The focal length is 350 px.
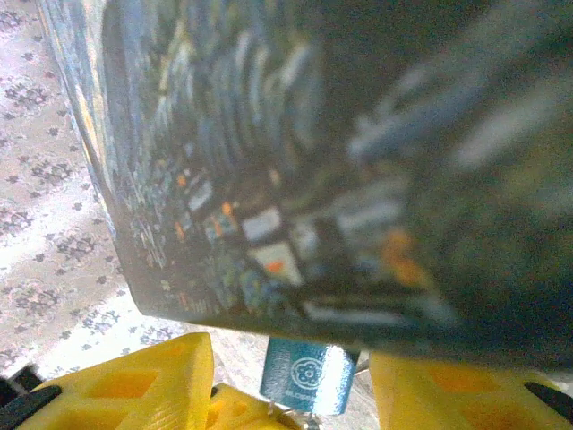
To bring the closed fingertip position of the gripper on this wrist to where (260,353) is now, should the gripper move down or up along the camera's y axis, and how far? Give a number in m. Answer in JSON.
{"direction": "down", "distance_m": 0.068}

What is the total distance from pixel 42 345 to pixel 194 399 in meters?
0.521

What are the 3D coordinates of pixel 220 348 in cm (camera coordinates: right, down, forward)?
(-7.0, 13.9, 36.0)

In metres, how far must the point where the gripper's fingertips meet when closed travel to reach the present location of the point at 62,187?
0.531

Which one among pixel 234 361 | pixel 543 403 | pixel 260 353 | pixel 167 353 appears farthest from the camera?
pixel 234 361

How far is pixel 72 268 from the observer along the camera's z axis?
19.71 inches

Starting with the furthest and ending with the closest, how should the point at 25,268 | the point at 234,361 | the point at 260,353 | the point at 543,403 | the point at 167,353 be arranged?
1. the point at 25,268
2. the point at 234,361
3. the point at 260,353
4. the point at 167,353
5. the point at 543,403

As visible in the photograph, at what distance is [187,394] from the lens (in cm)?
7.3

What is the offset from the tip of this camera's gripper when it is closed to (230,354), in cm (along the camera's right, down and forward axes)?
(-5.6, 9.7, 23.7)

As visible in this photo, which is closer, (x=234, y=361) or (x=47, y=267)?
(x=234, y=361)

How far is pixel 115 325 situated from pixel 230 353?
280 mm

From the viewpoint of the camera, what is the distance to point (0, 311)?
1.491ft

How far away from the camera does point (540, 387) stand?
2.44 inches

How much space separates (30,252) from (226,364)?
13.03 inches

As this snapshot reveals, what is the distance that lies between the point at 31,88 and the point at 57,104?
36 mm

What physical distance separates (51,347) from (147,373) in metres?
0.523

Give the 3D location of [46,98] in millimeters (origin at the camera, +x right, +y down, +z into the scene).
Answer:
(-348, -167, 497)

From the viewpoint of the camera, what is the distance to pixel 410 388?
0.211 ft

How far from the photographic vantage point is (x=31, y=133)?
0.488 m

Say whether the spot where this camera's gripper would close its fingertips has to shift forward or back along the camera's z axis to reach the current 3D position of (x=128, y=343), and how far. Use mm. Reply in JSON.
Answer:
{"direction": "forward", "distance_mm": 430}

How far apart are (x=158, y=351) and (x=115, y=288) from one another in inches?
20.04

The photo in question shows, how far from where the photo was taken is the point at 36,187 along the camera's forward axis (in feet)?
1.599

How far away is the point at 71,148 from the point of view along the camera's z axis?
51.2 cm

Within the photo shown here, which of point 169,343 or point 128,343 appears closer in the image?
point 169,343

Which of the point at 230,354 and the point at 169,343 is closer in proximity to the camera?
the point at 169,343

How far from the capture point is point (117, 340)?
516mm

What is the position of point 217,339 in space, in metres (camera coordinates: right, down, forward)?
(-0.074, 0.129, 0.361)
